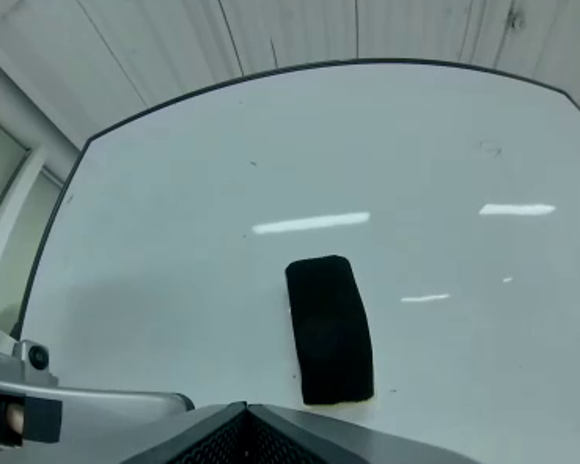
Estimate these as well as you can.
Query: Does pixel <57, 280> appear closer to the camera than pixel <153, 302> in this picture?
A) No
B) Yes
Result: A)
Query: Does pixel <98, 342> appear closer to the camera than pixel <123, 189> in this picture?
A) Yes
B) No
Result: A)
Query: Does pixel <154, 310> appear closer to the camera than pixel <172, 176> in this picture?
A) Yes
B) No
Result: A)
